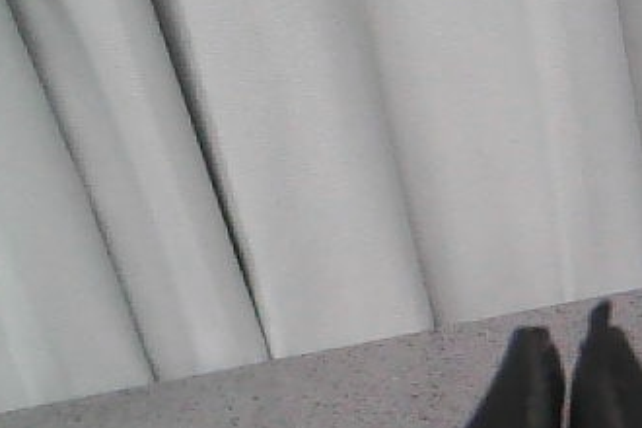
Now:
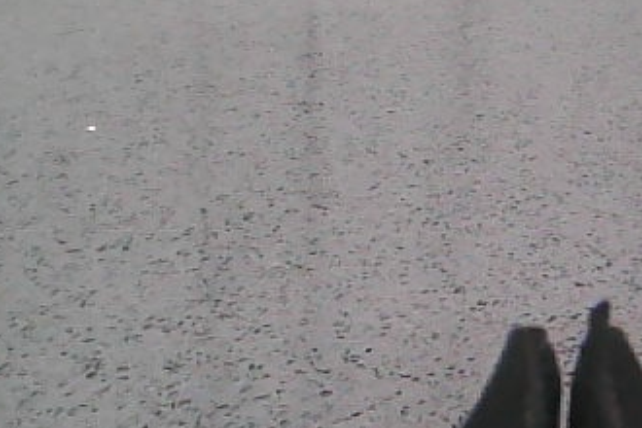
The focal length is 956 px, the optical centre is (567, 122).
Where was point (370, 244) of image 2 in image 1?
out of view
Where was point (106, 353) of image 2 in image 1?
out of view
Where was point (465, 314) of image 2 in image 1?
out of view
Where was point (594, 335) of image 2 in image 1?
on the gripper
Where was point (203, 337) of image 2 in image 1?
out of view
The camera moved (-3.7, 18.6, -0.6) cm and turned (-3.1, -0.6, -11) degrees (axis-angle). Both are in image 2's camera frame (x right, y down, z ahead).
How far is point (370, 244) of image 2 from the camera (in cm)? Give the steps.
Same point in image 1: out of view, so can't triangulate
Estimated depth ≈ 31.3 cm
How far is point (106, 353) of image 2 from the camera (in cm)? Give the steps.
Same point in image 1: out of view, so can't triangulate
Estimated depth ≈ 25.7 cm
